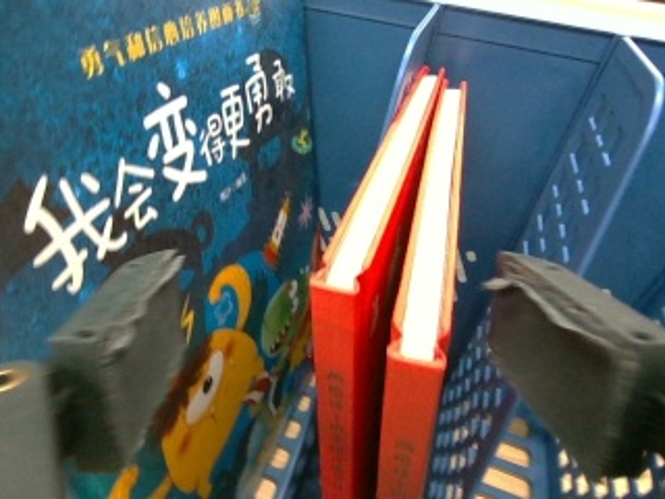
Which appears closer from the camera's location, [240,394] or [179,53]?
[179,53]

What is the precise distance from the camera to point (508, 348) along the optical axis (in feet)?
0.30

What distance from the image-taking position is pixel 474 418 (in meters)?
0.24

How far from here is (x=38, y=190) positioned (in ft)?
0.36

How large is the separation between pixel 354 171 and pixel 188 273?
14.4 centimetres

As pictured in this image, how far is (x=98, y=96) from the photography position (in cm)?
12.3

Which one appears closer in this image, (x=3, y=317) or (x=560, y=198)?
(x=3, y=317)

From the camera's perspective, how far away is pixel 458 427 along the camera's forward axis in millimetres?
273

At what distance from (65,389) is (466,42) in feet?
0.76

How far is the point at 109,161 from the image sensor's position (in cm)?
13.1

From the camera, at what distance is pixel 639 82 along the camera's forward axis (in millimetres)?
172

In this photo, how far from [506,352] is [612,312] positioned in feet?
0.08

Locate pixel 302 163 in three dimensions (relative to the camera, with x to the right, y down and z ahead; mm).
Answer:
(-19, -51, 269)

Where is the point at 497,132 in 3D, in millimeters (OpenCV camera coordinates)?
(88, -63, 248)

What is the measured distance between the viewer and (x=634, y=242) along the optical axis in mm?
265

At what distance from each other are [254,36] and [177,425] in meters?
0.17

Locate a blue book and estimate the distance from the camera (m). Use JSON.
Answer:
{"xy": [63, 156], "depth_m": 0.116}

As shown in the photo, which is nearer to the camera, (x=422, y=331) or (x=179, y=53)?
(x=422, y=331)
